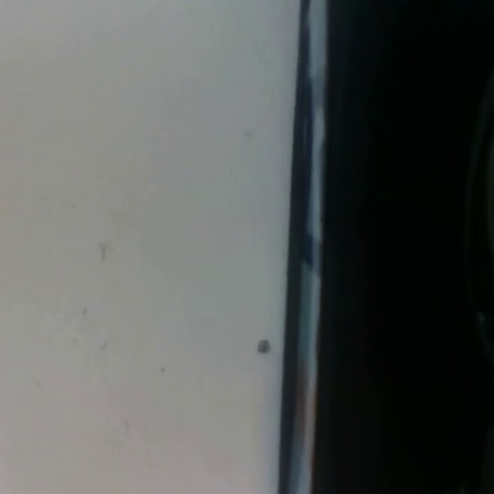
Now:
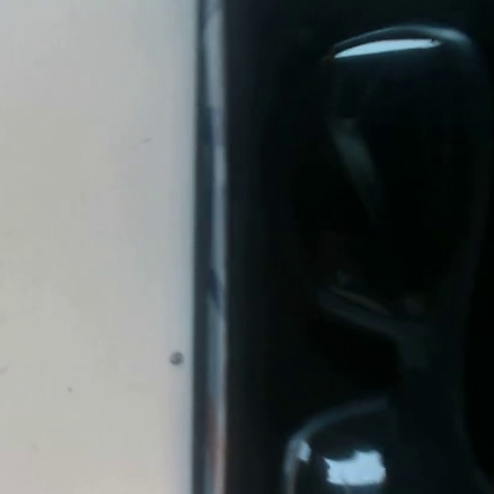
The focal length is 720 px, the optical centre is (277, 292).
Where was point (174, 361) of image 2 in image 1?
[262, 349]
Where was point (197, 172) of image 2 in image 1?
[293, 166]
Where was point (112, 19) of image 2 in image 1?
[225, 24]
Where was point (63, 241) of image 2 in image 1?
[167, 226]
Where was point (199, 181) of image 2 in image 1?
[295, 175]
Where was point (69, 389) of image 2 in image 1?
[162, 367]
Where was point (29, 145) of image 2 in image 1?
[143, 136]
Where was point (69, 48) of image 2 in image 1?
[185, 49]
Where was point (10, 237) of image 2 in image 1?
[120, 220]
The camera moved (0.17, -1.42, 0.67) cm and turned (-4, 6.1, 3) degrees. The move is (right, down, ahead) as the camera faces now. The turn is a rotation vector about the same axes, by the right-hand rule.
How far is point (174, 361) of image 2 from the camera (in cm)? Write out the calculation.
Same point in image 1: (262, 349)
Lens distortion: small
Corrected for the turn = (262, 349) rotated by (4, -6.1, -3) degrees = (187, 302)
Shift in y = 302 - 361 = -59 px
Pixels from centre = 302 - 292 = 10 px
Depth = (focal length * move down - pixels from centre * move ahead) / shift = (720 * (-1.42) - 10 * 0.67) / (-59) = (-1022.4 - 6.7) / (-59) = -1029.1 / (-59) = 17.4 cm
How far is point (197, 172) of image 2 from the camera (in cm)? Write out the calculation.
Same point in image 1: (293, 166)
Lens distortion: small
Corrected for the turn = (293, 166) rotated by (4, -6.1, -3) degrees = (208, 114)
Shift in y = 114 - 172 = -58 px
Pixels from centre = 114 - 292 = -178 px
Depth = (focal length * move down - pixels from centre * move ahead) / shift = (720 * (-1.42) - (-178) * 0.67) / (-58) = (-1022.4 - (-119.26)) / (-58) = -903.14 / (-58) = 15.6 cm
